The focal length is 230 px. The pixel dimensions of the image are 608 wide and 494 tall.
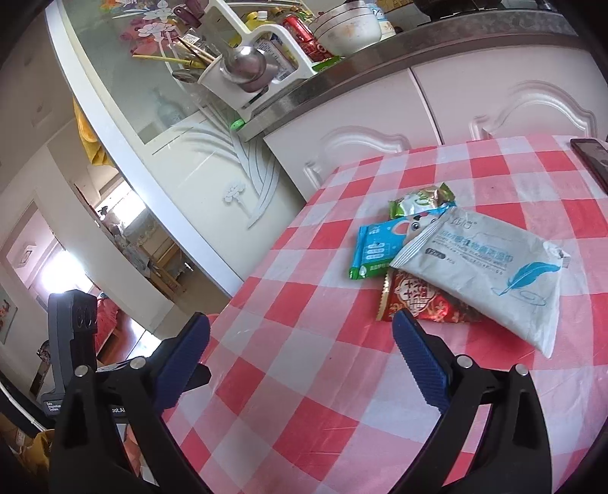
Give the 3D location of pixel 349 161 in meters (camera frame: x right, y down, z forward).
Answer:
(0.108, -0.190, 0.481)

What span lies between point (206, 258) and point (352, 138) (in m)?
0.42

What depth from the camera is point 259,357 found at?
23.0 centimetres

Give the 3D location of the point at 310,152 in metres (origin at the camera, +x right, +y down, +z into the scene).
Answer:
(0.022, -0.226, 0.520)

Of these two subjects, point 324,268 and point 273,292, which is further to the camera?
point 273,292

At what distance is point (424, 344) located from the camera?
7.7 cm

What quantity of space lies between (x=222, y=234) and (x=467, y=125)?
606 mm

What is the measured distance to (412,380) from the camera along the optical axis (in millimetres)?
129

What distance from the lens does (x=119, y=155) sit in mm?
365

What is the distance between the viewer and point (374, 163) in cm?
41.6

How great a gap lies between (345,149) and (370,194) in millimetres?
176

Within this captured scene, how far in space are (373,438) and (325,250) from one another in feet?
0.76

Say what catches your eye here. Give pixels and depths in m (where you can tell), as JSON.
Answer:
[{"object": "green wrapper", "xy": [422, 198], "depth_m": 0.222}, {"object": "blue packet", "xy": [374, 249], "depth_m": 0.226}, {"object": "red wrapper", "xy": [414, 300], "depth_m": 0.159}, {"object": "utensil rack", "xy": [226, 91], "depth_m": 0.412}, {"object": "dark phone", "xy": [593, 156]}, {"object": "glass door", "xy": [160, 125]}]

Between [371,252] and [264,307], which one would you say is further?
[264,307]

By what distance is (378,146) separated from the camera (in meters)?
0.42

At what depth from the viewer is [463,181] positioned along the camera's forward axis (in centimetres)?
23.4

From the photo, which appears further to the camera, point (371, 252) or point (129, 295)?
point (129, 295)

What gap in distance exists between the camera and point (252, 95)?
1.382 feet
